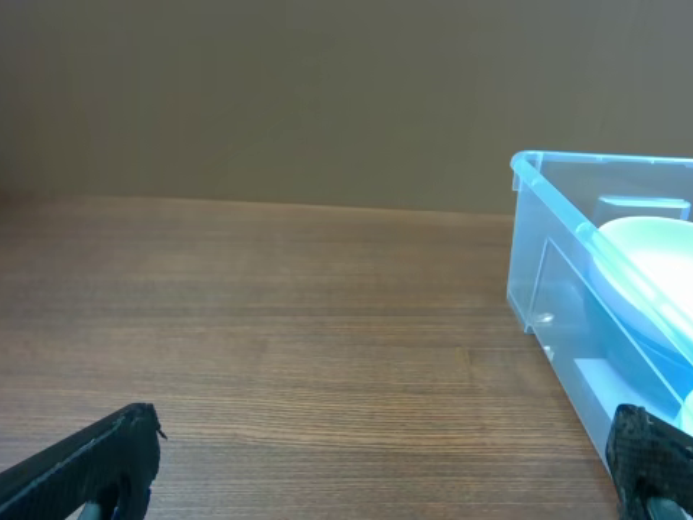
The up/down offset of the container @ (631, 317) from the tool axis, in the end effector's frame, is 0.058 m down.
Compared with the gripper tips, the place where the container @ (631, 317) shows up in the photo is higher.
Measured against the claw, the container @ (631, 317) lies right.
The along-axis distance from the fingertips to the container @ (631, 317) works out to 0.130 m.
